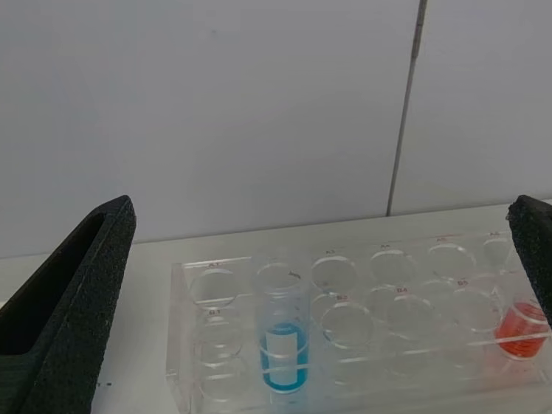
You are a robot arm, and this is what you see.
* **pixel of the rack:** (361, 397)
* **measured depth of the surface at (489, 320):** 0.292 m
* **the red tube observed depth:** 0.283 m
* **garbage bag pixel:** not in the image
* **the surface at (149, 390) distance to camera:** 0.327 m
